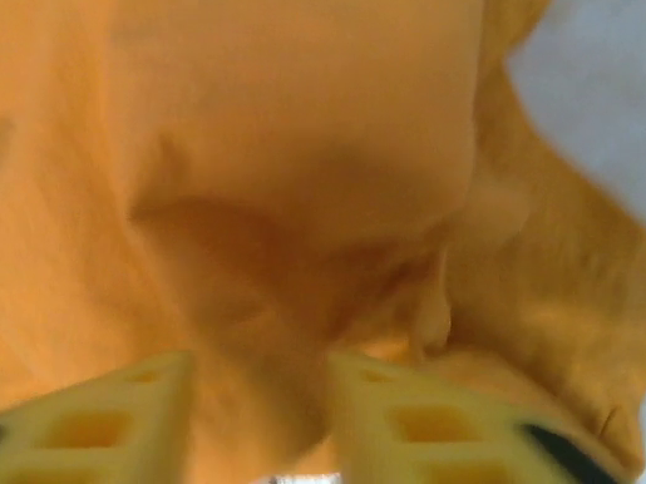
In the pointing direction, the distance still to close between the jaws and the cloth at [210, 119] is two inches.
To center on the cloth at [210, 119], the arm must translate left.
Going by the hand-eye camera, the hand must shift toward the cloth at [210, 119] up.
